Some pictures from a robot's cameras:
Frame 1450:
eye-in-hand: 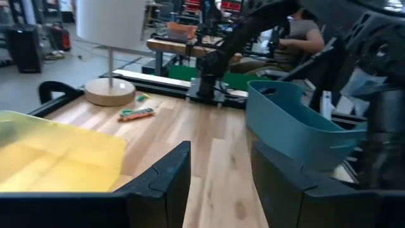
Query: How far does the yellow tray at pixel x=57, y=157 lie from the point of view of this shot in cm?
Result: 37.9 cm
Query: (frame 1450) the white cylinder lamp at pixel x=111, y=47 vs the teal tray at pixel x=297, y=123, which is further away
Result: the white cylinder lamp
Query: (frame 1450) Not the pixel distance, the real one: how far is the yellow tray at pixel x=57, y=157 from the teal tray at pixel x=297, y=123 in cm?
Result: 45.8 cm
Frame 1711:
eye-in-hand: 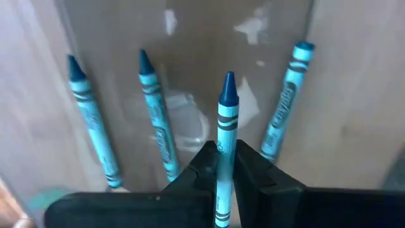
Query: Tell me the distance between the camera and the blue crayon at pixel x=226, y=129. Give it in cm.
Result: 8.3 cm
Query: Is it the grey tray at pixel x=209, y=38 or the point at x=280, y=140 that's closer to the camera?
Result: the grey tray at pixel x=209, y=38
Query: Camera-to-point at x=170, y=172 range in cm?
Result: 14.3 cm
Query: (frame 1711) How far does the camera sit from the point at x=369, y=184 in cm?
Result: 16.4 cm
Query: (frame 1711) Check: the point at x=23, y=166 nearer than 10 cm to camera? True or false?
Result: false
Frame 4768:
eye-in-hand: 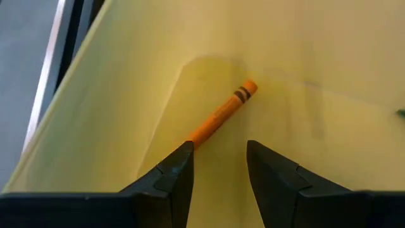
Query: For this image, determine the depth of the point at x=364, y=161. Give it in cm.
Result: 10.4 cm
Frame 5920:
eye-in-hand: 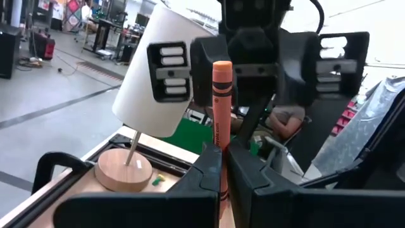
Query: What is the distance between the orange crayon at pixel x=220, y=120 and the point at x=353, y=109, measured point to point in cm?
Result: 372.4 cm
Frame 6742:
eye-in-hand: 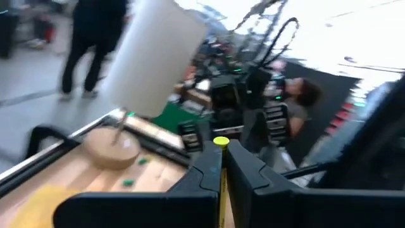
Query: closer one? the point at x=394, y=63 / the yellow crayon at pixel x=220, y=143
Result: the yellow crayon at pixel x=220, y=143
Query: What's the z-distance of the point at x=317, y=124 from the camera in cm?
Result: 327.4 cm
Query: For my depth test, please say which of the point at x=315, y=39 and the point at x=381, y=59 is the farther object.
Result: the point at x=315, y=39
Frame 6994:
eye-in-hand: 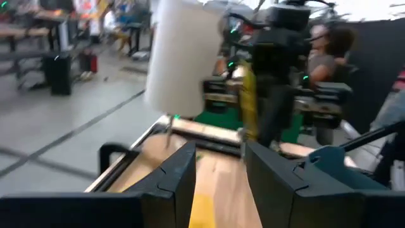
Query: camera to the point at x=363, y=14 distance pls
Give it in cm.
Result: 377.9 cm
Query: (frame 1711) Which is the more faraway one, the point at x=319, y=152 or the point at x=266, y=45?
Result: the point at x=319, y=152
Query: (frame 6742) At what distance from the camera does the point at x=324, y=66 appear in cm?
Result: 431.3 cm
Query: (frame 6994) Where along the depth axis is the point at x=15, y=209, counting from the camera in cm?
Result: 3.5 cm
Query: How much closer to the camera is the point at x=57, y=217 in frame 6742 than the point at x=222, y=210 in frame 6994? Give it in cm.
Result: 43.6 cm
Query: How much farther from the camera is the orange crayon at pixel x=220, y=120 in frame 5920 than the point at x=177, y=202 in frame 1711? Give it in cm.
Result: 6.0 cm
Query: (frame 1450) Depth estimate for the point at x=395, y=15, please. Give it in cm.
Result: 22.4 cm
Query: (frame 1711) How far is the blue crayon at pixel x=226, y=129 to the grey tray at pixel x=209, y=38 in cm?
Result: 4.9 cm
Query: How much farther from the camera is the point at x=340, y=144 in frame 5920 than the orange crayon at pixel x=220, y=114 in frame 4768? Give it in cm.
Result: 259.8 cm
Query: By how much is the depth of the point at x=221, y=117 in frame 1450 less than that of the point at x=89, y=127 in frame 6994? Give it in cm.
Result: 172.5 cm
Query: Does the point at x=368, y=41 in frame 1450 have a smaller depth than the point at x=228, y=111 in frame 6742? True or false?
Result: true
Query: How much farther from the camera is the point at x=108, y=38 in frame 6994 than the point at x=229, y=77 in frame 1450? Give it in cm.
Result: 374.1 cm
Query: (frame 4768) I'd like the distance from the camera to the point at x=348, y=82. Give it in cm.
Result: 11.4 cm
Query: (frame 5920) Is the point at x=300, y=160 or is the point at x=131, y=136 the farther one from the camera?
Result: the point at x=300, y=160
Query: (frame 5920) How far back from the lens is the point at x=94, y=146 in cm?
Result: 203.8 cm
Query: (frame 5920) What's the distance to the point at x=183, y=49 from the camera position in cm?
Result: 19.8 cm
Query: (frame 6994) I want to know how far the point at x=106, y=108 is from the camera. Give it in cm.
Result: 288.2 cm
